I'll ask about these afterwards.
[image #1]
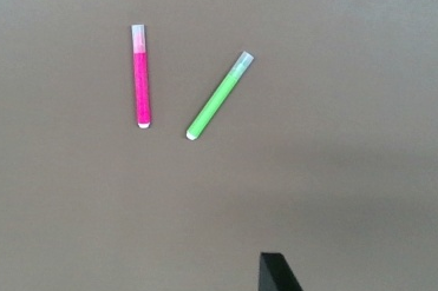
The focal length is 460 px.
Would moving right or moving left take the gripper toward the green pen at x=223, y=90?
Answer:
right
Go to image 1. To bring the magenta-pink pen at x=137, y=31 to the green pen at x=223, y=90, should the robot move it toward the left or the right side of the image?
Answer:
right
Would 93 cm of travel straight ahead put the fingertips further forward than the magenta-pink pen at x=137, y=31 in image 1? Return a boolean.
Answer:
true
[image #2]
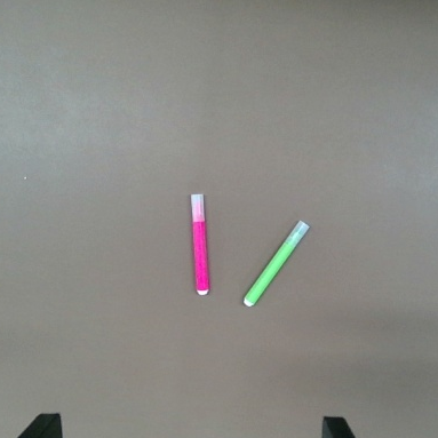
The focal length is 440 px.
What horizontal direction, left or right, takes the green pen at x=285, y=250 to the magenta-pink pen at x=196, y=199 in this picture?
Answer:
left
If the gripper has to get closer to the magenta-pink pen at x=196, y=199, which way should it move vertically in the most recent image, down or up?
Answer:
up
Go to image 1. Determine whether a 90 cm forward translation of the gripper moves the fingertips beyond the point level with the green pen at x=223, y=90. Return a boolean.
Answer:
true
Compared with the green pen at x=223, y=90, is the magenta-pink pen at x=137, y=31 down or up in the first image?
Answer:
up
